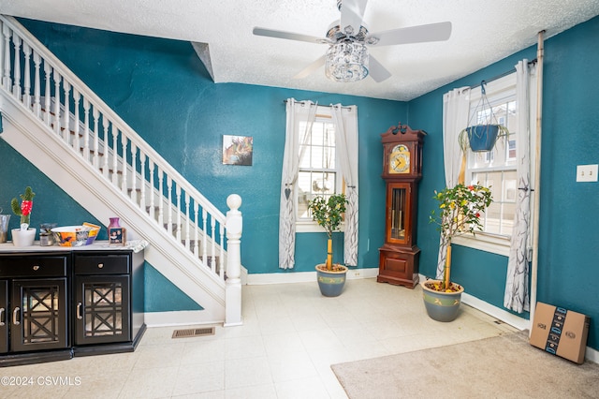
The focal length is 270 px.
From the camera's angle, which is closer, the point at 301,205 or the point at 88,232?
the point at 88,232

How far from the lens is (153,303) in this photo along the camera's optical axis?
2650mm

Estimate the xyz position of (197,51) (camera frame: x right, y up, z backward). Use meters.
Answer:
(-1.20, 1.75, -3.21)

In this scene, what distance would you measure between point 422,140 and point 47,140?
432 centimetres

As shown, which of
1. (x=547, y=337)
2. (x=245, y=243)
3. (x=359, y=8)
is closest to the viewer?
(x=359, y=8)

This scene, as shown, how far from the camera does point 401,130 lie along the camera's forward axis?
390cm

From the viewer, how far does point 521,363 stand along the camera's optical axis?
213cm

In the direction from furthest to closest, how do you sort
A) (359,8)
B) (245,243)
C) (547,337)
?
1. (245,243)
2. (547,337)
3. (359,8)

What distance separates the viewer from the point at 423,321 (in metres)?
2.83

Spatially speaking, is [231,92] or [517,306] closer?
[517,306]

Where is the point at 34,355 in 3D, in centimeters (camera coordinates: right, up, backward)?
(-205, -120, -209)

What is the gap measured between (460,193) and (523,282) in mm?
1004

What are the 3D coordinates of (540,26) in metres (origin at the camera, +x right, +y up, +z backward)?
(2.12, 1.52, -2.38)

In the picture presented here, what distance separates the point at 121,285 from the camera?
88.3 inches

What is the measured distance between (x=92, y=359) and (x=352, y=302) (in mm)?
2577

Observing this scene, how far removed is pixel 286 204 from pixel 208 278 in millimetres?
1535

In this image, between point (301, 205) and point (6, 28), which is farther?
point (301, 205)

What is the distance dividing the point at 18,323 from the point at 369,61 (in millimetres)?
3445

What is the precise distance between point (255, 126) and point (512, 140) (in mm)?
3124

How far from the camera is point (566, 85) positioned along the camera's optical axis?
2.41 metres

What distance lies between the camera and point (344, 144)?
4051mm

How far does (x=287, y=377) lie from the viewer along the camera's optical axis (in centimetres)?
195

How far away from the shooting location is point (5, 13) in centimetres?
242
